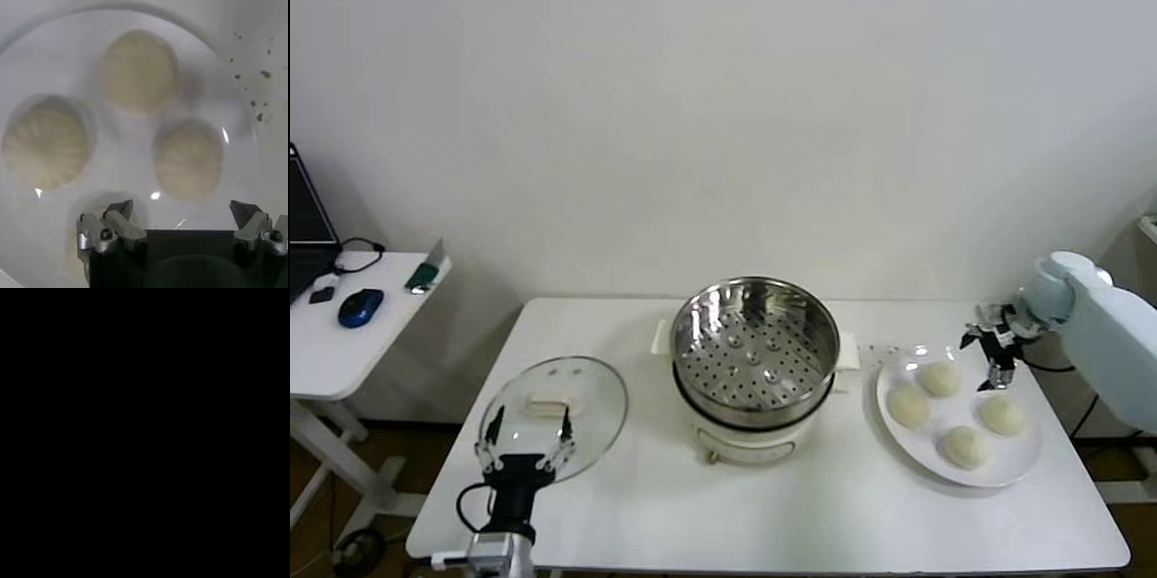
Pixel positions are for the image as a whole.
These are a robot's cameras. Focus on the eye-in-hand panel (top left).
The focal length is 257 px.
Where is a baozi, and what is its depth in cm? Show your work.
Position in the image: (187, 156)
Edges: (188, 119), (188, 200)
Apparent size = 200 - 119 = 81 px
Physical size ~ 9.9 cm
Depth = focal length * physical size / apparent size = 257 * 9.9 / 81 = 31.4 cm
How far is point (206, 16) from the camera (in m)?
0.306
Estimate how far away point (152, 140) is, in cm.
30.2
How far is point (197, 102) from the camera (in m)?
0.304
